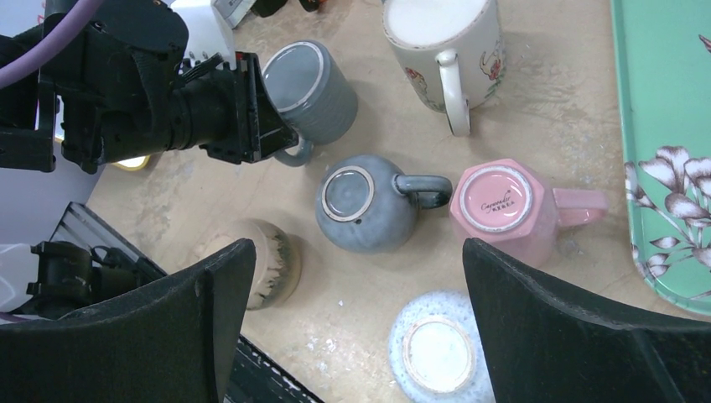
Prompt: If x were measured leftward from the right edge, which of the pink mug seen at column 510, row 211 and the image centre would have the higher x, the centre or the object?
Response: The centre.

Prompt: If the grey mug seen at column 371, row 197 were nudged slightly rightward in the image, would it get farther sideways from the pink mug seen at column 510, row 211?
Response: No.

